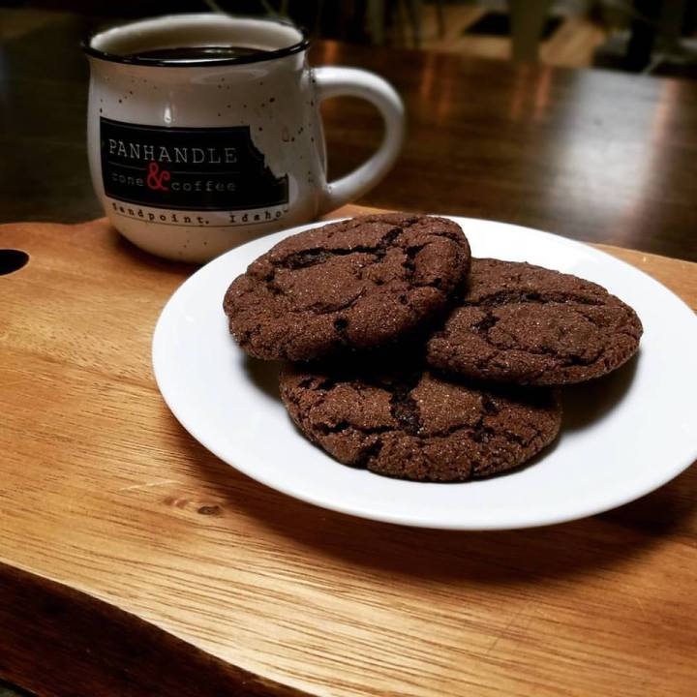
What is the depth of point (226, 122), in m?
0.31
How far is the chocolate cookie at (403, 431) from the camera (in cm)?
21.6
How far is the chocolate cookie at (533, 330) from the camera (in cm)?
23.3
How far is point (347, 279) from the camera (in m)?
0.25
